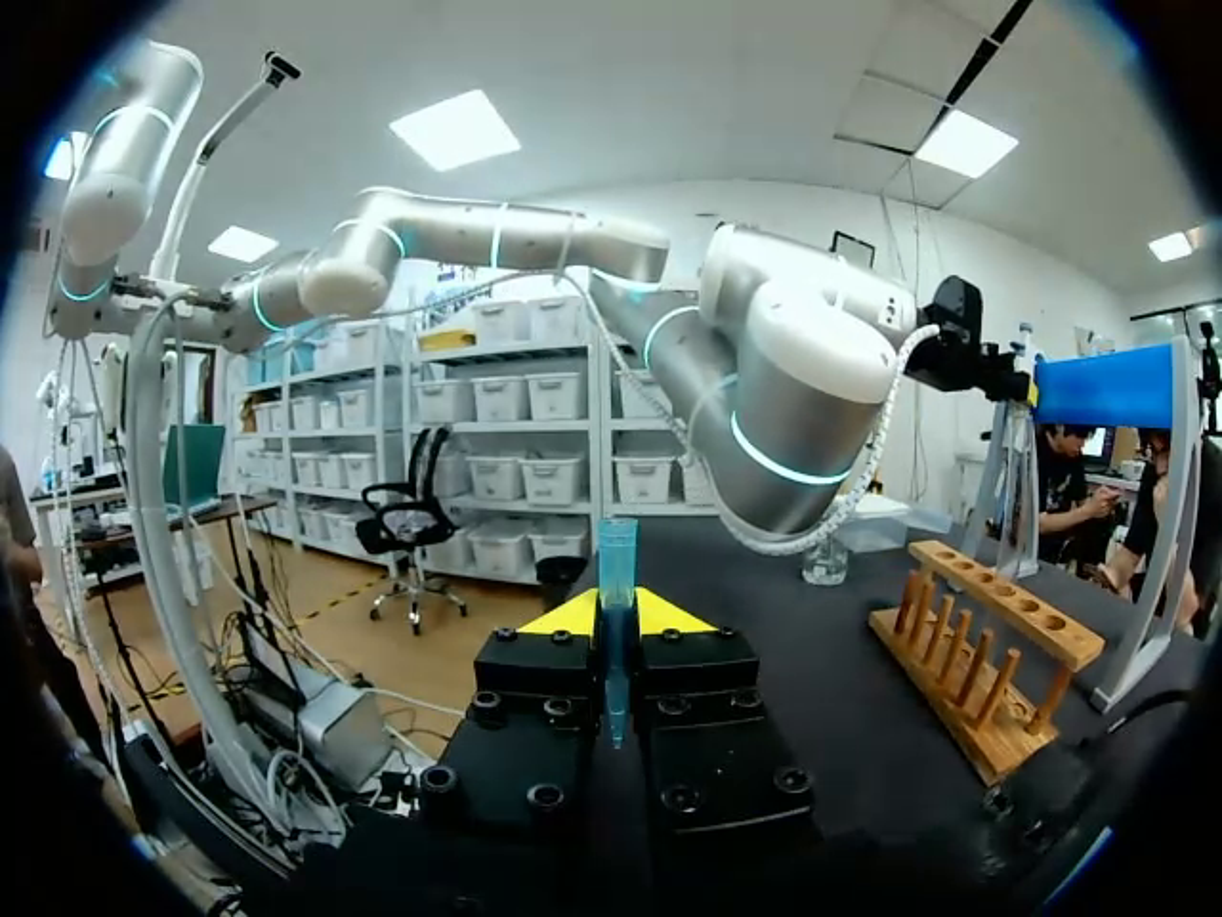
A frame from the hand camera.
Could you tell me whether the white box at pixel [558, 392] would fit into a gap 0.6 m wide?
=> Yep.
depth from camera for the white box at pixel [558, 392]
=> Depth: 2.00 m.
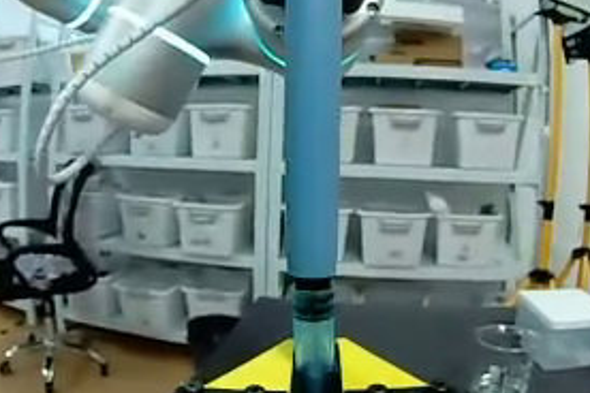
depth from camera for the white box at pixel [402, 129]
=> Depth: 1.82 m.
